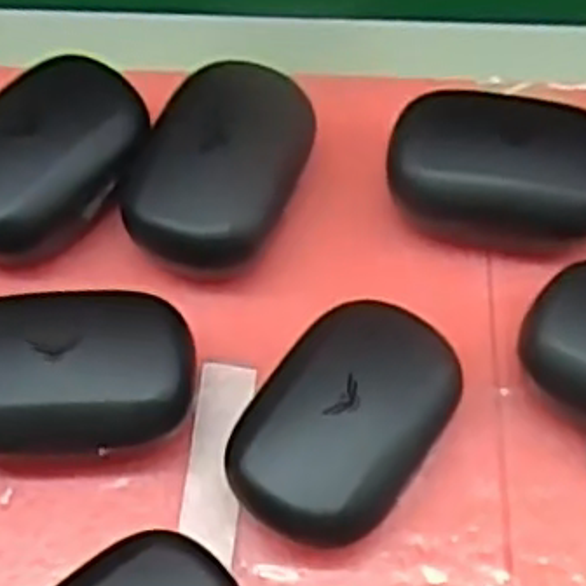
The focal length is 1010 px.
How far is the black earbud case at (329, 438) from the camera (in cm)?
33.9
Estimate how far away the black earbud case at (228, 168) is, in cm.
38.2
